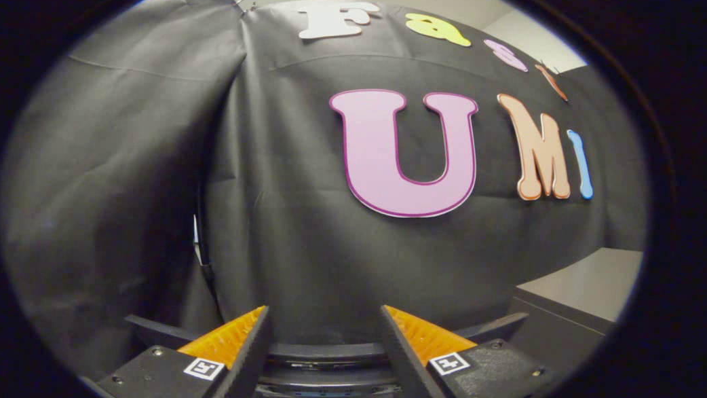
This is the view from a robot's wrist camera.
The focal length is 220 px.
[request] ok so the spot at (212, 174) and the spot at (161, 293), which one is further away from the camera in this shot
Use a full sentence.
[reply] When the spot at (212, 174) and the spot at (161, 293) are compared by camera distance, the farther is the spot at (212, 174).
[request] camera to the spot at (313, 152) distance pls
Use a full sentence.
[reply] The depth at the spot at (313, 152) is 36cm.
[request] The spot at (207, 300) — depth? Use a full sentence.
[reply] The spot at (207, 300) lies at roughly 28cm from the camera.
